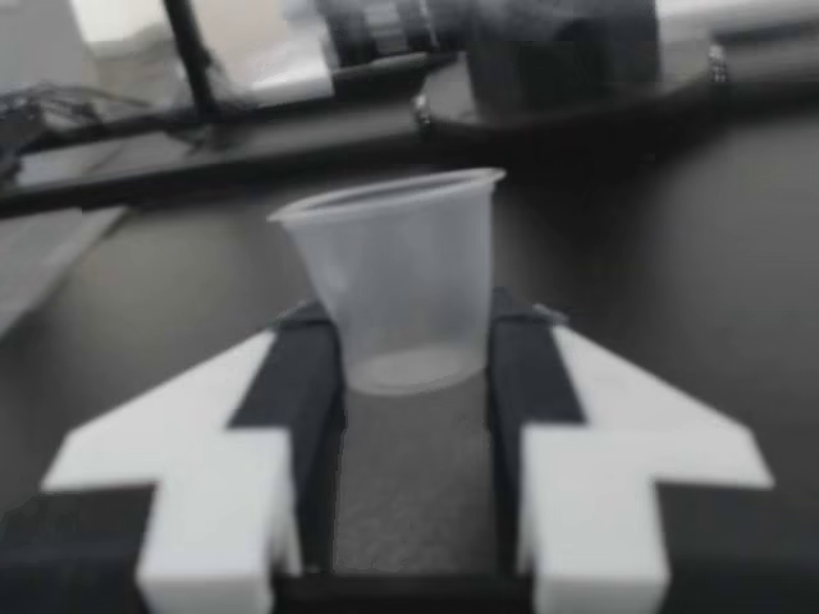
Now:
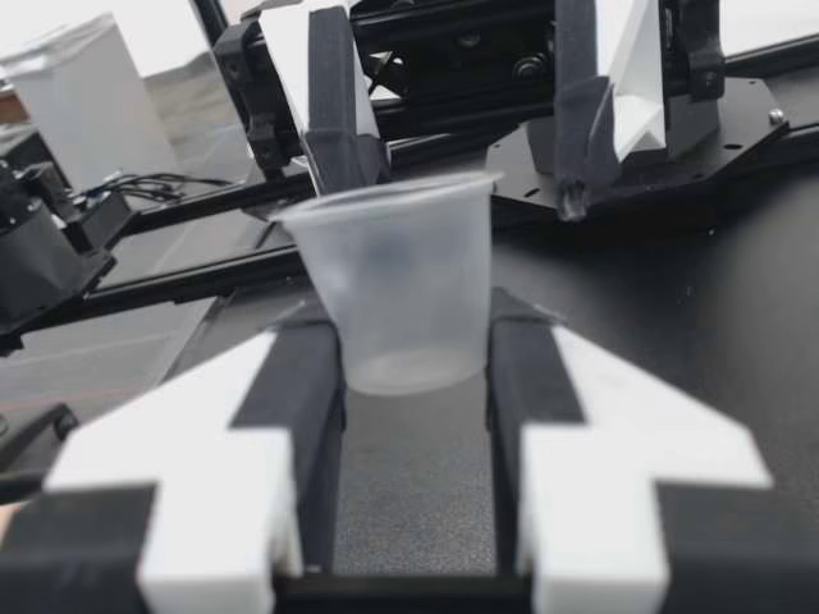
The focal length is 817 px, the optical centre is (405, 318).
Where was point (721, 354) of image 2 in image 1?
[645, 263]
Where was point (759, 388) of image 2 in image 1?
[681, 292]
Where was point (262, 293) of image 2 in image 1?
[176, 203]
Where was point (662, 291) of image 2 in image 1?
[590, 209]
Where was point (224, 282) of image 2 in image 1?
[136, 190]
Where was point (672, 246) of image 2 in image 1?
[605, 173]
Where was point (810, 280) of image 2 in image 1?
[740, 204]
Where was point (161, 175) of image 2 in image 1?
[82, 90]
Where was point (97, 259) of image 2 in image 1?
[5, 161]
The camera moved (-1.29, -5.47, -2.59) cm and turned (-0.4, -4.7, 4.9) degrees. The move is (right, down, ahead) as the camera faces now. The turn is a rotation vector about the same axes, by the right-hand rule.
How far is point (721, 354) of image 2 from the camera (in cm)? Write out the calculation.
Match in image 1: (645, 263)
Lens distortion: small
Corrected for the turn = (645, 263) rotated by (0.4, 4.7, -4.9) degrees = (714, 232)
Shift in y = 232 - 354 = -122 px
Pixels from centre = 232 - 318 = -86 px
Depth = (focal length * move down - pixels from centre * move ahead) / shift = (817 * (-5.47) - (-86) * (-2.59)) / (-122) = (-4468.99 - 222.74) / (-122) = -4691.73 / (-122) = 38.5 cm
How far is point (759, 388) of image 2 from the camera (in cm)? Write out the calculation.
Match in image 1: (681, 292)
Lens distortion: small
Corrected for the turn = (681, 292) rotated by (0.4, 4.7, -4.9) degrees = (754, 258)
Shift in y = 258 - 388 = -130 px
Pixels from centre = 258 - 318 = -60 px
Depth = (focal length * move down - pixels from centre * move ahead) / shift = (817 * (-5.47) - (-60) * (-2.59)) / (-130) = (-4468.99 - 155.4) / (-130) = -4624.39 / (-130) = 35.6 cm
